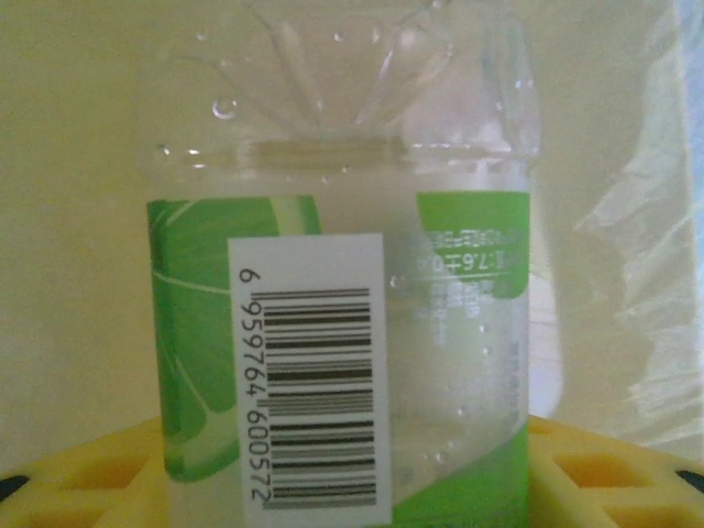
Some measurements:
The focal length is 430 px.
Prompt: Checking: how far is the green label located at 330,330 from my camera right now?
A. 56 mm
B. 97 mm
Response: A. 56 mm

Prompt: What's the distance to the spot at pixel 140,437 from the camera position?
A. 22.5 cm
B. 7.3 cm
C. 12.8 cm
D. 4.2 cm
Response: B. 7.3 cm

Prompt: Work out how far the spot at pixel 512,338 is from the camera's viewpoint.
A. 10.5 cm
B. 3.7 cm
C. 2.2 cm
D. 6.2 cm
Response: D. 6.2 cm

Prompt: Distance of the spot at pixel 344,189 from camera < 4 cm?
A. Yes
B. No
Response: B. No

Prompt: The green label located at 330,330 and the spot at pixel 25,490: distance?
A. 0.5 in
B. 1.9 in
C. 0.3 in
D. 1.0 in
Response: B. 1.9 in

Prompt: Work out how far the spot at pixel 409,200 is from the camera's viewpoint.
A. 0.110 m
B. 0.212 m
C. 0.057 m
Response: C. 0.057 m

